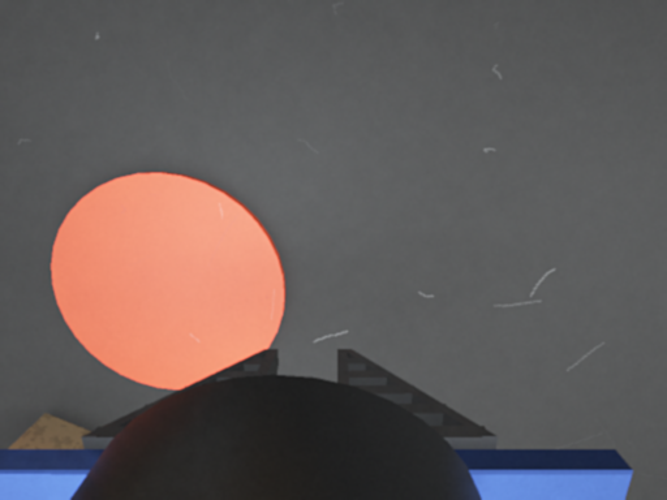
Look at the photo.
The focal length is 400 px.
Operator: Distance, the coaster near x=167, y=279 to the surface at x=298, y=107 in centimeters?
Robot: Approximately 9.0 cm.
Operator: Checking: how far is the coaster near x=167, y=279 from my camera right now in centimeters?
Robot: Approximately 16.9 cm.
Operator: What's the camera's distance to the surface at x=568, y=181 in centimeters?
Robot: Approximately 15.9 cm.
Operator: Give me the direct distance from the surface at x=528, y=331 to the surface at x=568, y=181. Report lengths in centimeters.
Robot: Approximately 6.7 cm.
Operator: What is the depth value of the surface at x=123, y=222 in centimeters?
Robot: Approximately 16.2 cm.
